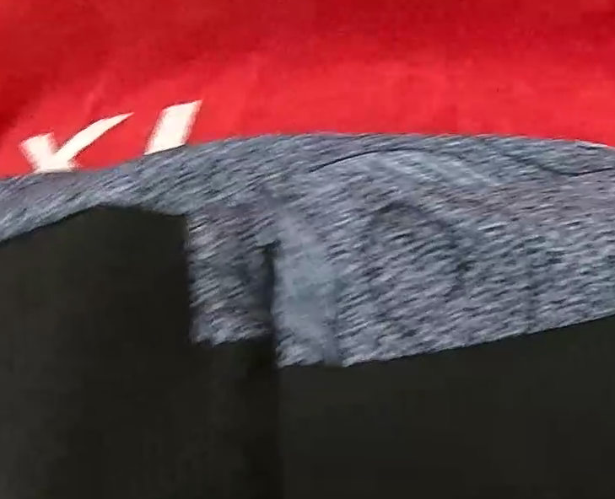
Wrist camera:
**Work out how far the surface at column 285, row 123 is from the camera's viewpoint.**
Roughly 21.3 cm.

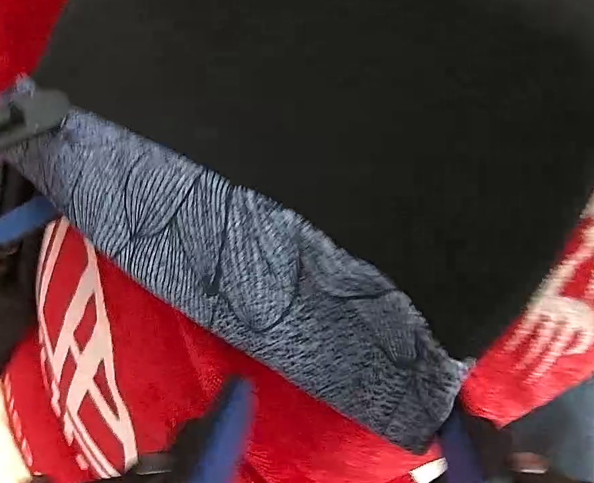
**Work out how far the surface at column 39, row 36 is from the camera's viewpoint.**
Roughly 36.9 cm.

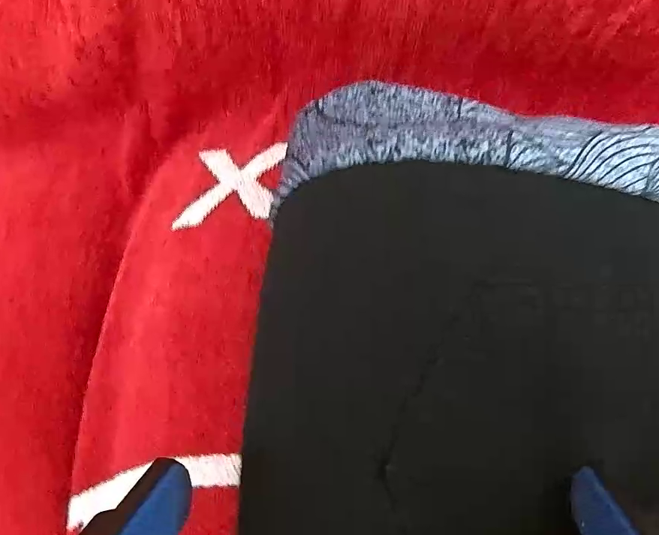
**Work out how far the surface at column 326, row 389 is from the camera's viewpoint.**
Roughly 10.8 cm.

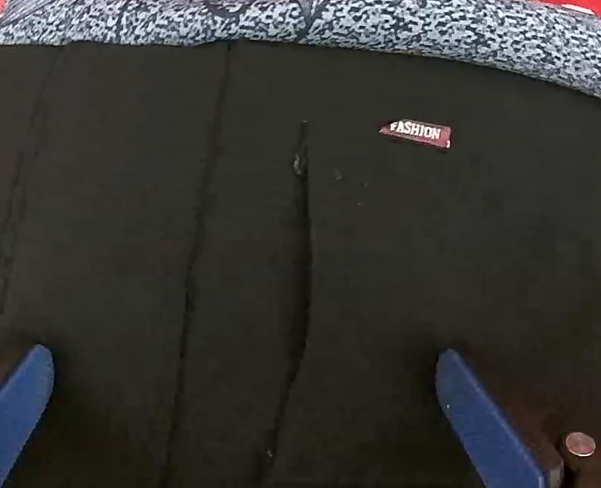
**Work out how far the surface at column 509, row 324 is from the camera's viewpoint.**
Roughly 12.5 cm.

